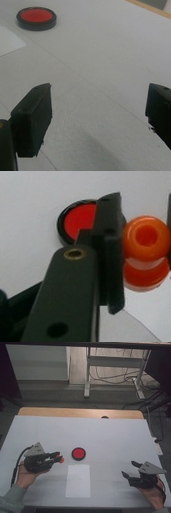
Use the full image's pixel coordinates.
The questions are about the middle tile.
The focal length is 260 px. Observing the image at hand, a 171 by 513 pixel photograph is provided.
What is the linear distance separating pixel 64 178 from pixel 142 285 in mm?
242

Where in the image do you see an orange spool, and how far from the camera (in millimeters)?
(146, 252), 98 millimeters

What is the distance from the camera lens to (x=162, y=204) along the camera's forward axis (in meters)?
0.296

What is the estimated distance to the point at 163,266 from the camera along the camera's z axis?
106 mm

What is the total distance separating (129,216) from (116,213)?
0.196 meters

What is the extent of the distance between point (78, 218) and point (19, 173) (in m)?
0.110

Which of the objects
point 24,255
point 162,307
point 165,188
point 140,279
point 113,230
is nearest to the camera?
point 113,230

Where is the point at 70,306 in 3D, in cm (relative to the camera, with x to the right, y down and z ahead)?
(-0.3, 1.1, 6.0)

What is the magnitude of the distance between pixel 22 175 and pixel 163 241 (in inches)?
10.32

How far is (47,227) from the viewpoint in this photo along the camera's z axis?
0.272 metres

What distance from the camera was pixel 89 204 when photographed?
0.275m

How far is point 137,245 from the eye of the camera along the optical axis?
99 mm

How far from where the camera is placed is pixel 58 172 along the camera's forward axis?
32.5 centimetres

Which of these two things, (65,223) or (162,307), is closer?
(162,307)

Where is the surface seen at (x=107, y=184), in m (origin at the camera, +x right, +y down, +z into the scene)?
(0.028, -0.087, 0.314)

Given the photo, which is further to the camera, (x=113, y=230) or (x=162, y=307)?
(x=162, y=307)

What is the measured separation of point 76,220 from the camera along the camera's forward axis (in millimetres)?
263

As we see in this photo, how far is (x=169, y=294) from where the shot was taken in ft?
0.740
